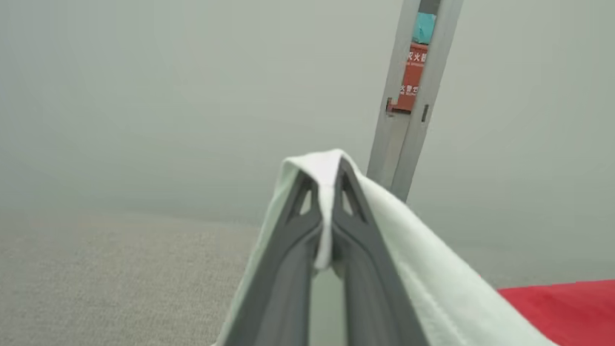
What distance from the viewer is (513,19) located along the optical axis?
24.56 inches

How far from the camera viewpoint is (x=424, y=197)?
2.534 feet

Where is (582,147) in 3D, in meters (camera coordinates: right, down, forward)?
(0.580, -0.054, 0.737)

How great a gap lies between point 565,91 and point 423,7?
33.8 cm

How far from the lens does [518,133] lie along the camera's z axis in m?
0.72

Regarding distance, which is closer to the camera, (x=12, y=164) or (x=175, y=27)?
(x=175, y=27)

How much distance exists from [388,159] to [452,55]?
233 mm

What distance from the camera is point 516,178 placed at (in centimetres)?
76.2

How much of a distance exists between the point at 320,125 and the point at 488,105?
1.089ft

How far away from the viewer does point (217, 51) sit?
63.3 centimetres

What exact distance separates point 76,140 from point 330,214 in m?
0.76

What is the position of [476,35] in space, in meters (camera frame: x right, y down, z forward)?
(0.307, -0.252, 0.634)

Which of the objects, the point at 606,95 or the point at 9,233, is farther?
the point at 606,95

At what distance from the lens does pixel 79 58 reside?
626 mm

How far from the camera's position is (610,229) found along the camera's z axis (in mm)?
832

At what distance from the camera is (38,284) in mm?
328

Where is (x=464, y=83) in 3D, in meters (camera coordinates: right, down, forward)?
(0.298, -0.171, 0.670)

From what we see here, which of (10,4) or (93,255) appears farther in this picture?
(10,4)

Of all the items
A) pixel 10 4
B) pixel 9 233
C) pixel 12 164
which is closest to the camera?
pixel 9 233

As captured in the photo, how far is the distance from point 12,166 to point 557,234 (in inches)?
46.60

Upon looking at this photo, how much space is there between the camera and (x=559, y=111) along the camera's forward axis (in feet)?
2.30

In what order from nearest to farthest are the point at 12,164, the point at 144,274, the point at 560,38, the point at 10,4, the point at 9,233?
the point at 144,274
the point at 9,233
the point at 10,4
the point at 560,38
the point at 12,164

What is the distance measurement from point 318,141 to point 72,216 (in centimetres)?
42.3
